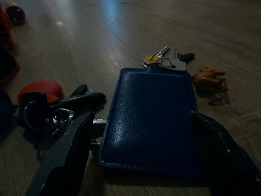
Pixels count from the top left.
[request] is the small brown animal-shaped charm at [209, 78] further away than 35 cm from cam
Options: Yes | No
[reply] No
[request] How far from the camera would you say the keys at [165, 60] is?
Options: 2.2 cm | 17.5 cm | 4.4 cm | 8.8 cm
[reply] 17.5 cm
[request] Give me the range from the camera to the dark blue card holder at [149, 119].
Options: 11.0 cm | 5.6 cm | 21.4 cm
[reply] 11.0 cm
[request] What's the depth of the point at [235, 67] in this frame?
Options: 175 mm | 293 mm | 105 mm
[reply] 175 mm
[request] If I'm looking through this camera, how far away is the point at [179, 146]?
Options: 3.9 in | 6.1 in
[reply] 3.9 in
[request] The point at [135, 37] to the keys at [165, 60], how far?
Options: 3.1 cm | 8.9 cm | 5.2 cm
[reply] 8.9 cm
